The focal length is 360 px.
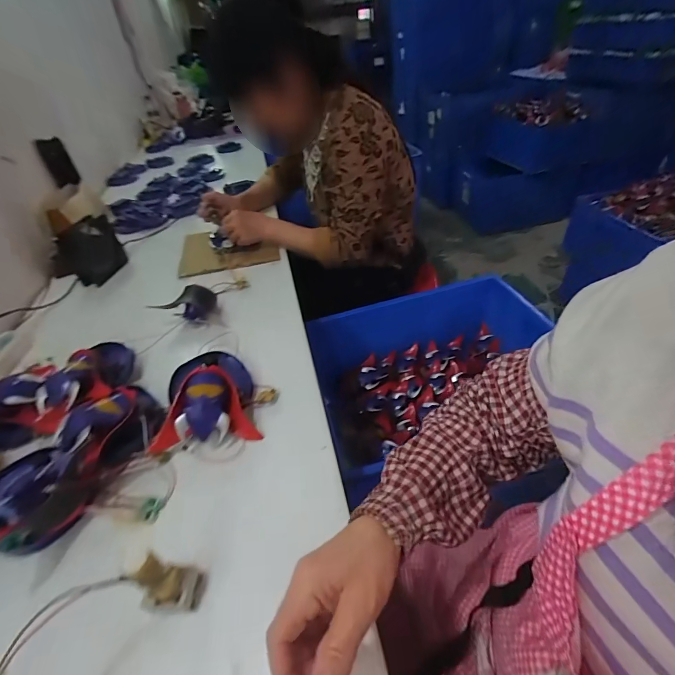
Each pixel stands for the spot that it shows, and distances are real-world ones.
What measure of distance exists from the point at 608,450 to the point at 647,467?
21 millimetres

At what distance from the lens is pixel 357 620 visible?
24.0 cm

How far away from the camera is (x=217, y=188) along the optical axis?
4.121 feet

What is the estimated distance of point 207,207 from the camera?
0.936 m

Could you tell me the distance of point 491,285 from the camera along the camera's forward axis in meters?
0.894

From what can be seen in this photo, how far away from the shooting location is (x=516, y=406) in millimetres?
335

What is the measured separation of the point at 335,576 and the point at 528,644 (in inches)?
7.80

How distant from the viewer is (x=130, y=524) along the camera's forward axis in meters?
0.401

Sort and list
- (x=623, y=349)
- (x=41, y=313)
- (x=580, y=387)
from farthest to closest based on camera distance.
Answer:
(x=41, y=313) → (x=580, y=387) → (x=623, y=349)

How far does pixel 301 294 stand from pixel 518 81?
211.2 cm

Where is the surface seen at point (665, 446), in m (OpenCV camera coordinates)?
(0.172, 0.057, 0.190)

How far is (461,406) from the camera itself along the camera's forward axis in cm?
38.1

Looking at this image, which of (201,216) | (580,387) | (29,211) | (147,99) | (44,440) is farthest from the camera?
(147,99)

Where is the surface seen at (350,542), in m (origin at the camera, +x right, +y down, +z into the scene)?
(0.010, 0.152, 0.269)

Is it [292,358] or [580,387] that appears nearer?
[580,387]

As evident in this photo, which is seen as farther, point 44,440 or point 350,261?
point 350,261

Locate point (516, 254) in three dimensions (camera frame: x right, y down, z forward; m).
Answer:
(0.964, -0.444, 1.957)

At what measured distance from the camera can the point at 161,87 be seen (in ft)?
6.685

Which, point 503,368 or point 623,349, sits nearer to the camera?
point 623,349

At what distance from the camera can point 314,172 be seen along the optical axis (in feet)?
2.768

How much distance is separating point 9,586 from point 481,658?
49.8 cm

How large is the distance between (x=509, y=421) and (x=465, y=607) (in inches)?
10.38

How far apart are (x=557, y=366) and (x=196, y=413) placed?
37.8cm
